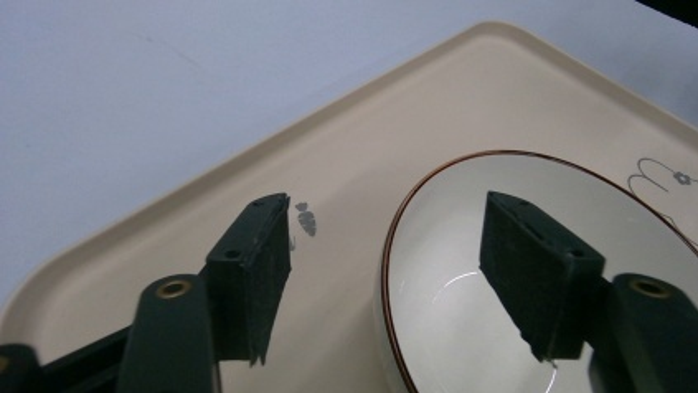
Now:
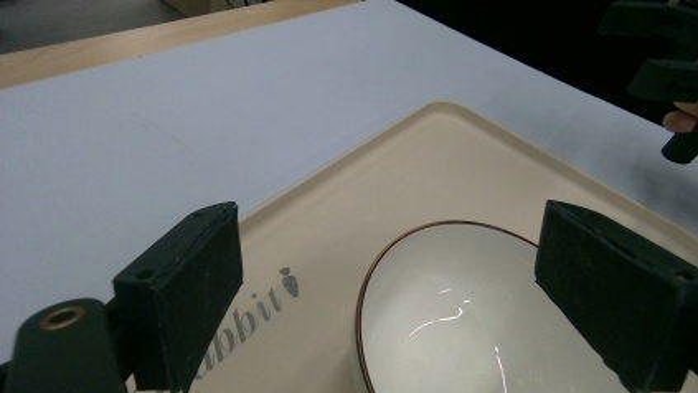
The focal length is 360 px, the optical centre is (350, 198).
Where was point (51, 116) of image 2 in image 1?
[46, 24]
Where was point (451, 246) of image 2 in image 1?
[505, 182]
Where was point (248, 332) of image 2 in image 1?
hidden
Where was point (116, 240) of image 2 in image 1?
[114, 163]
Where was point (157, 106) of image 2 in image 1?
[164, 18]
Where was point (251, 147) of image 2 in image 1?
[268, 67]
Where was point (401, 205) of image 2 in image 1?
[440, 139]
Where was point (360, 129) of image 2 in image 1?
[395, 51]
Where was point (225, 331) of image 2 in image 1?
hidden
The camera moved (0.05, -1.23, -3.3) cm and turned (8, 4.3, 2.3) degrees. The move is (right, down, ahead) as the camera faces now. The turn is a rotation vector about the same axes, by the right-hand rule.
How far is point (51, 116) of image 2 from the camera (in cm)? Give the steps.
Match in image 1: (46, 24)
Lens distortion: small
Without the rotation = (46, 24) rotated by (-8, -4.3, -2.3) degrees = (9, 86)
Shift in x = 9 - 51 = -42 px
Pixels from centre = 9 - 350 = -341 px
Depth = (focal length * move right - pixels from centre * move ahead) / shift = (360 * 0.05 - (-341) * (-3.3)) / (-42) = (18 - 1125.3) / (-42) = -1107.3 / (-42) = 26.4 cm
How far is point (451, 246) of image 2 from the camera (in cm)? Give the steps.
Match in image 1: (505, 182)
Lens distortion: small
Without the rotation = (505, 182) rotated by (-8, -4.3, -2.3) degrees = (474, 227)
Shift in x = 474 - 451 = 23 px
Pixels from centre = 474 - 350 = 124 px
Depth = (focal length * move right - pixels from centre * move ahead) / shift = (360 * 0.05 - 124 * (-3.3)) / 23 = (18 - (-409.2)) / 23 = 427.2 / 23 = 18.6 cm
